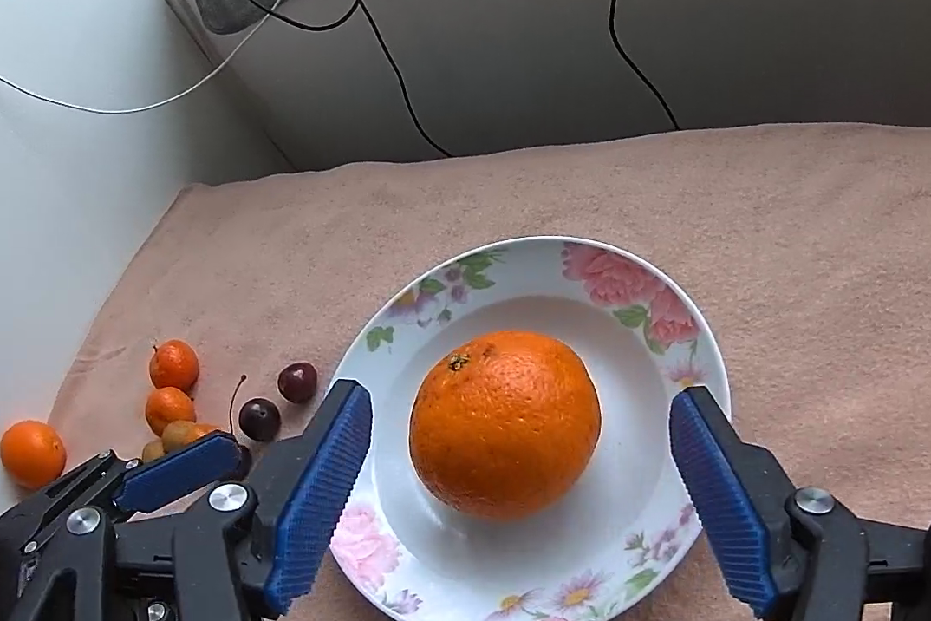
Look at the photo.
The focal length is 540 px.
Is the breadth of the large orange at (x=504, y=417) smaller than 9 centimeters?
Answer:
yes
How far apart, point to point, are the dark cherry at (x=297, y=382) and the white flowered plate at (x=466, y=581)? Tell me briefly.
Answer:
About 15.3 centimeters apart.
